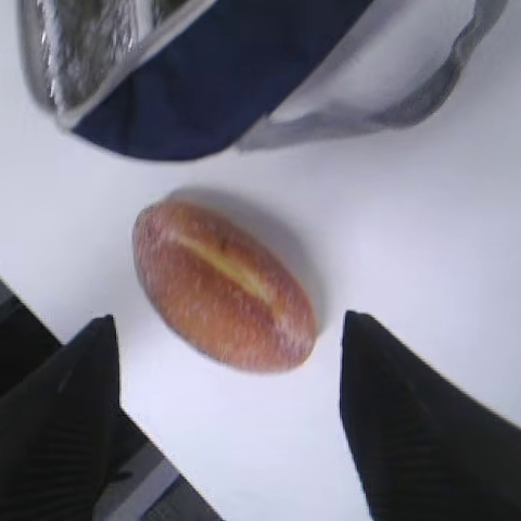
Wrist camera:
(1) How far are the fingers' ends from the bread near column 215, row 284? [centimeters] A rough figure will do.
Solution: 14
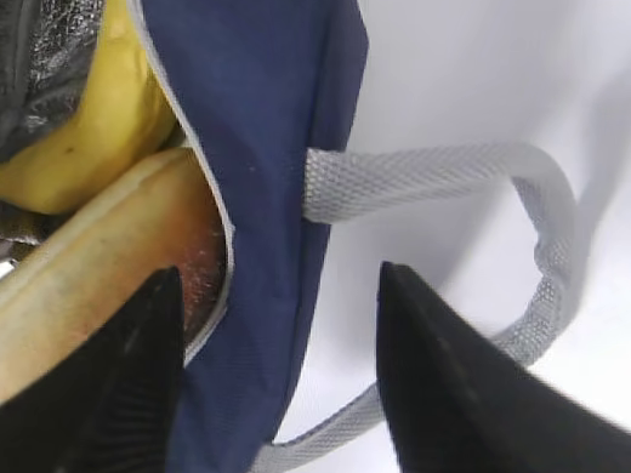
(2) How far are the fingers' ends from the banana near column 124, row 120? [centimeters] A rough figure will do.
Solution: 14
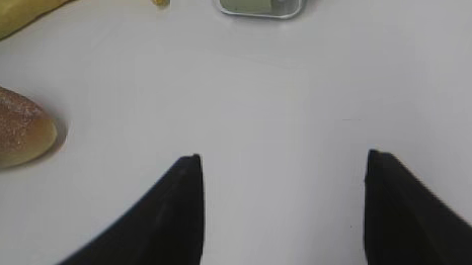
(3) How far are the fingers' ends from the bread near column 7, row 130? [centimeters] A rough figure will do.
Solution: 32
